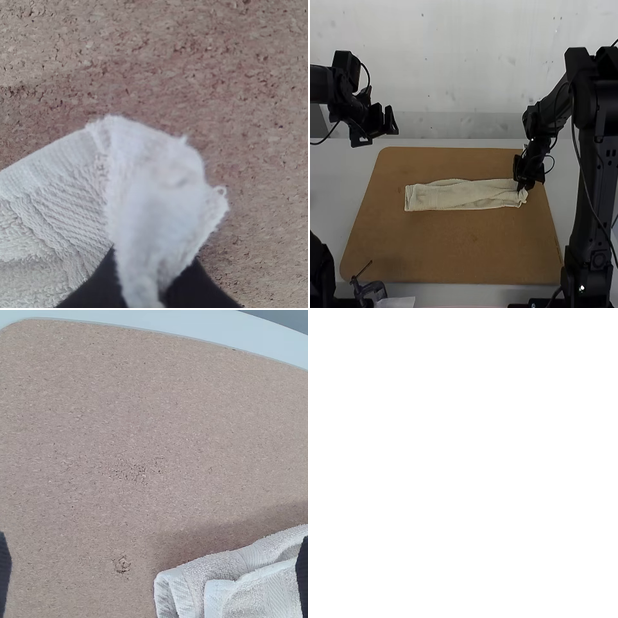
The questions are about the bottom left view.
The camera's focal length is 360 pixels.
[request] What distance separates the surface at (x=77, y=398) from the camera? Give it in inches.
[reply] ~10.0 inches
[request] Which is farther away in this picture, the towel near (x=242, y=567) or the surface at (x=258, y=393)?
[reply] the surface at (x=258, y=393)
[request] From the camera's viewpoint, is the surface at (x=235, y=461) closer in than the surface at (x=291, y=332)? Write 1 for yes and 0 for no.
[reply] 1
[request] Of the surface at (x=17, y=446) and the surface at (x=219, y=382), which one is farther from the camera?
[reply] the surface at (x=219, y=382)
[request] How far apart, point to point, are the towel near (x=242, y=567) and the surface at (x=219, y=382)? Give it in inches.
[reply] ~6.1 inches
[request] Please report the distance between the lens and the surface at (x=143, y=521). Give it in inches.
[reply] ~10.3 inches
